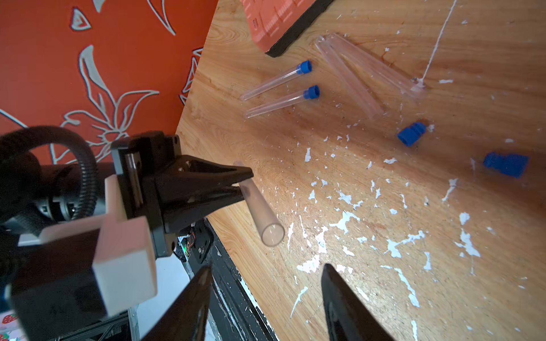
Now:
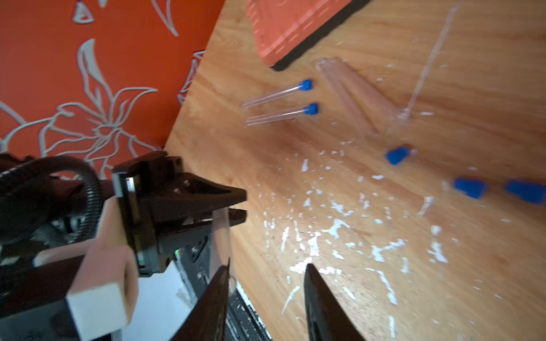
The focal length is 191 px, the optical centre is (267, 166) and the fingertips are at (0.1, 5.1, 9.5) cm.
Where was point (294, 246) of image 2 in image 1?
[300, 243]
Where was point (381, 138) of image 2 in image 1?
[392, 116]
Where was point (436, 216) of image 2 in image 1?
[464, 202]
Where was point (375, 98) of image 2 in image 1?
[382, 71]
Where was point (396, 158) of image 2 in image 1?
[411, 137]
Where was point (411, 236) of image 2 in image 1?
[433, 227]
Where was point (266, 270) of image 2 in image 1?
[272, 270]
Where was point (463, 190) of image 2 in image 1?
[498, 168]
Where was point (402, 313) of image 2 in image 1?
[426, 317]
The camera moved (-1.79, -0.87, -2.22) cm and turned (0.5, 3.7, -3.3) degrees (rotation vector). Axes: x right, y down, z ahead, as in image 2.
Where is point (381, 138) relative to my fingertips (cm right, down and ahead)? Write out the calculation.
In image 1: (392, 116)
Lens distortion: small, but non-square pixels can throw off triangulation
Depth ≈ 24.1 cm
Right of the camera ≈ 14.5 cm
Down from the camera ≈ -3.2 cm
Offset = (right, down, depth) - fingertips = (14.5, -3.2, 24.1) - (0.1, 5.1, 9.5) = (14.4, -8.3, 14.6) cm
Between the fingers? no
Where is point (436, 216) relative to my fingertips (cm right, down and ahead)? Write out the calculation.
In image 1: (464, 202)
Lens distortion: small
Corrected for the turn = (464, 202) rotated by (-0.5, -3.7, 3.3) degrees = (438, 212)
Shift in y = 212 - 216 = -4 px, too small to triangulate
Depth ≈ 19.8 cm
Right of the camera ≈ 17.6 cm
Down from the camera ≈ 4.9 cm
Offset = (right, down, depth) - fingertips = (17.6, 4.9, 19.8) - (0.1, 5.1, 9.5) = (17.5, -0.2, 10.3) cm
Between the fingers? no
